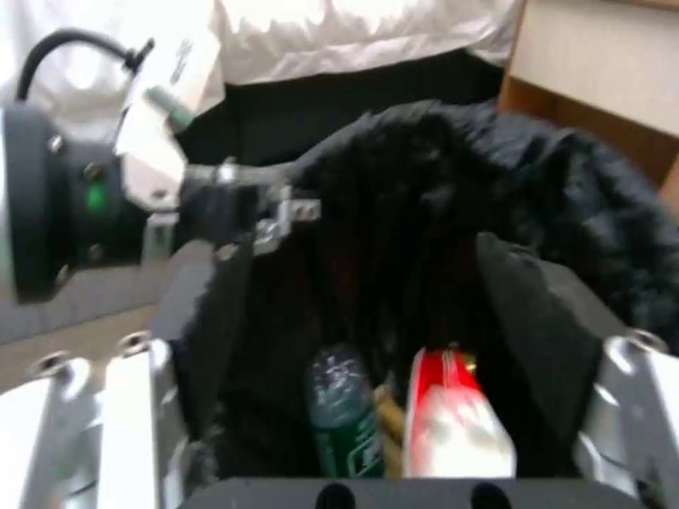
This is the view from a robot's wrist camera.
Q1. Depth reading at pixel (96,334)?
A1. 635 mm

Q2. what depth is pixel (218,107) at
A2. 578 mm

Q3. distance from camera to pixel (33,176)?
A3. 141 mm

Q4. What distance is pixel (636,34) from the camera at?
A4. 650 mm

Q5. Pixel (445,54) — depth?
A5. 800 mm

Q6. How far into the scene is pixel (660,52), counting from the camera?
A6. 630 mm

